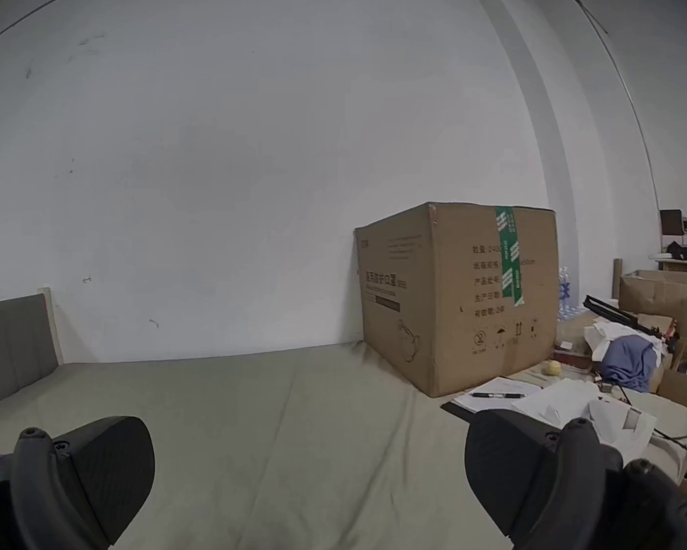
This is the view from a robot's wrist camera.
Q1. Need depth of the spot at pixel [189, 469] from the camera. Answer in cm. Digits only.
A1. 38.3

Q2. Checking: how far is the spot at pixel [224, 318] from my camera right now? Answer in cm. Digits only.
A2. 108.7

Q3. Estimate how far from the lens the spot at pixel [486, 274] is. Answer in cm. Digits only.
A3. 68.9

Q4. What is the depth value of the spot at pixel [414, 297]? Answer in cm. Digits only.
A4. 76.0

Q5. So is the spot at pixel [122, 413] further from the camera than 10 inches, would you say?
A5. Yes

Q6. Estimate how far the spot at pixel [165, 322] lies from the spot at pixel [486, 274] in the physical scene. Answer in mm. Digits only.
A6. 1191

